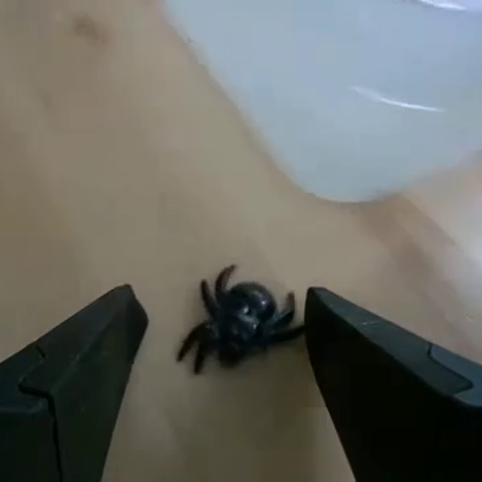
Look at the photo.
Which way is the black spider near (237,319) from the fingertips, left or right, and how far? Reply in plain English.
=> From here, 0.3 cm to the right.
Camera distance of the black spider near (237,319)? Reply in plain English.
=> Somewhere near 10.8 cm.
